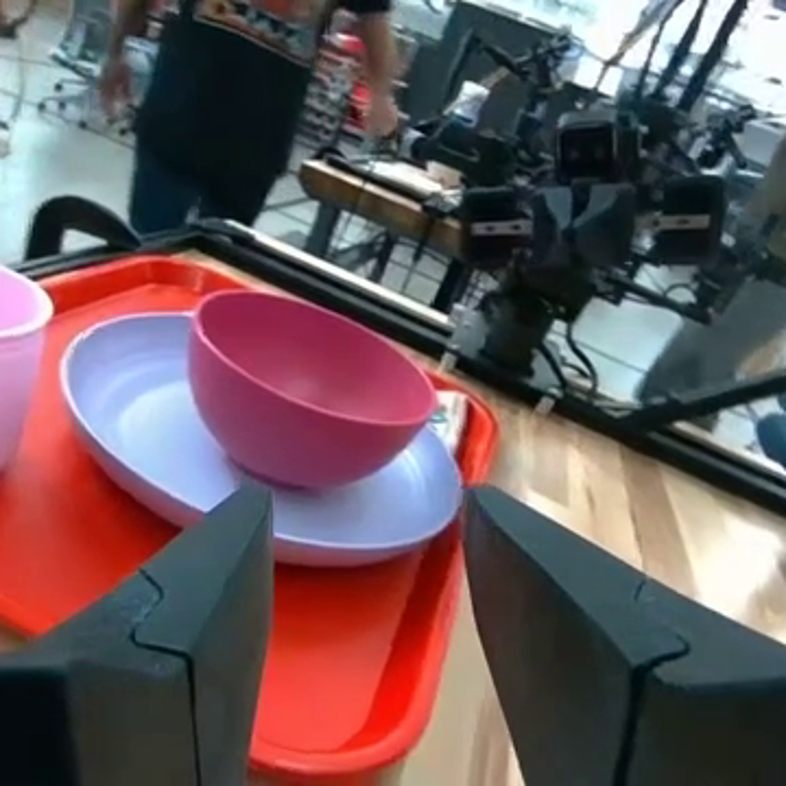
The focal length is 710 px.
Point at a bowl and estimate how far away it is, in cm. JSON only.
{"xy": [289, 348], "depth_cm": 46.9}
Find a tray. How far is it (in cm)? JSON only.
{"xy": [31, 542], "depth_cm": 31.9}
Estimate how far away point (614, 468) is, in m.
0.65
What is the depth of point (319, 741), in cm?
28.1
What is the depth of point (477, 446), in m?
0.54
